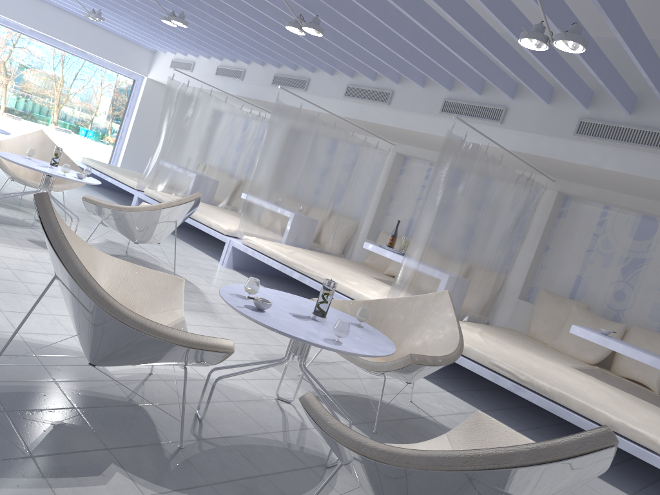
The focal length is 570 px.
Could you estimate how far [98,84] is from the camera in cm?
1124

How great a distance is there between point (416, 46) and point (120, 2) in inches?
167

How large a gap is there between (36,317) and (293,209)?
12.7ft

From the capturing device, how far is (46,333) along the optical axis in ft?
9.10

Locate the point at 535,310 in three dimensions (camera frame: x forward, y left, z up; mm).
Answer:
(5704, -2049, -634)

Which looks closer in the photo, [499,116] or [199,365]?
[199,365]

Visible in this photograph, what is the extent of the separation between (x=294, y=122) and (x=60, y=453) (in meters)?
4.80

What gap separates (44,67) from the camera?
10.5 metres

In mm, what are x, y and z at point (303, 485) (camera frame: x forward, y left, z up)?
(2188, 100, -909)

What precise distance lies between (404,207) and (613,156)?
3088 millimetres

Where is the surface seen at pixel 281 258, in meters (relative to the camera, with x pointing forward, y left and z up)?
(5.51, 0.47, -0.11)

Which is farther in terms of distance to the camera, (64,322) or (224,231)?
(224,231)

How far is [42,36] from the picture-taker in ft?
29.1

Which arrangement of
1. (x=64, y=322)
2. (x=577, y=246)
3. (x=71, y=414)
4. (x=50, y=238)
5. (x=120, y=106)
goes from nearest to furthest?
(x=50, y=238) → (x=71, y=414) → (x=64, y=322) → (x=577, y=246) → (x=120, y=106)

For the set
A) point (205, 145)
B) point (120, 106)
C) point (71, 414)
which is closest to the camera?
point (71, 414)

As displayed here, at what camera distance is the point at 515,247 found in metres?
5.77

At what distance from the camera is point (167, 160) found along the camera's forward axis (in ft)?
25.4

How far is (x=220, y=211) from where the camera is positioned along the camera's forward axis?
25.0 feet

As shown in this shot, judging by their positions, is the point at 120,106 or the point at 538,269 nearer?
the point at 538,269

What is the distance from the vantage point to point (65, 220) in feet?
18.5

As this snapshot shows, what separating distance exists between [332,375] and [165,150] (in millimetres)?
5051

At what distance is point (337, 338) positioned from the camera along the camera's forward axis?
7.71ft

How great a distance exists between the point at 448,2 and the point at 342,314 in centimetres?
223
